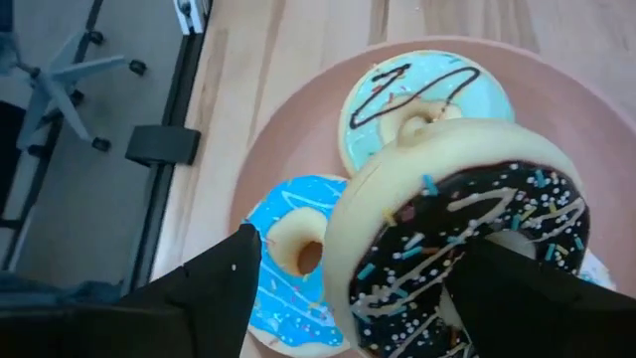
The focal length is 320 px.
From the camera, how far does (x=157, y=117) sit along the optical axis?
21.8 cm

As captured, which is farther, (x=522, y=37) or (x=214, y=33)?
(x=214, y=33)

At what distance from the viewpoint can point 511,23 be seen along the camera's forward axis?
0.550 ft

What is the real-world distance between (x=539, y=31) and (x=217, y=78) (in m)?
0.19

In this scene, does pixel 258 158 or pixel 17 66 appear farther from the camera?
pixel 17 66

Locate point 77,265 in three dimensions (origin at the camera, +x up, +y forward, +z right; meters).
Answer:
(-0.277, 1.096, -0.833)

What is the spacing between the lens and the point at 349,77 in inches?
6.45

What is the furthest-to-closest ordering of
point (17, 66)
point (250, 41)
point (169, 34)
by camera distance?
point (17, 66), point (169, 34), point (250, 41)

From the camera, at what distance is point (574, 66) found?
150 mm

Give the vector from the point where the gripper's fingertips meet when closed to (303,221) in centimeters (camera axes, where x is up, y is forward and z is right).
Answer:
(0.3, 2.8, -1.8)

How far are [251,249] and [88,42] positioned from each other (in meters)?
1.68

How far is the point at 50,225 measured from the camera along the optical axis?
118.1 centimetres

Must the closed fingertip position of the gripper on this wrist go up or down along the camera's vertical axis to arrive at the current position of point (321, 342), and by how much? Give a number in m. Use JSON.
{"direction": "down", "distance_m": 0.039}

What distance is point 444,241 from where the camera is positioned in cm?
8.1

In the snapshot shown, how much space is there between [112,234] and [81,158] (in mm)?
356

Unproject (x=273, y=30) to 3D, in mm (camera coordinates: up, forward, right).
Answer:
(100, 211, -31)

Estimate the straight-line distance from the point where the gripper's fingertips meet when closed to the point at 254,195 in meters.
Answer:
0.07

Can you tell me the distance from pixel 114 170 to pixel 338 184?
1248 mm

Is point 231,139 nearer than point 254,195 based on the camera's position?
No

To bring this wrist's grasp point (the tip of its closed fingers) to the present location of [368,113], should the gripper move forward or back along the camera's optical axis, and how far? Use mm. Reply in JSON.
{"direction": "forward", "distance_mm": 29}

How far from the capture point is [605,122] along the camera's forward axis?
134 mm

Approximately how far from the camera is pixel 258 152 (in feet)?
0.54

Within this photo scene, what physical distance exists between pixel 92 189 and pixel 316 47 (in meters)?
1.27

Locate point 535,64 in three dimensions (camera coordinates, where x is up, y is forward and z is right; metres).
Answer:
(0.053, 0.141, 0.094)

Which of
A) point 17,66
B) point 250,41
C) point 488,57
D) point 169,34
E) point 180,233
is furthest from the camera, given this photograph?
point 17,66

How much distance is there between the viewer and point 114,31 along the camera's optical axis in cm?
130.9

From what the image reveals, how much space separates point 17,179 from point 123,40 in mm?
700
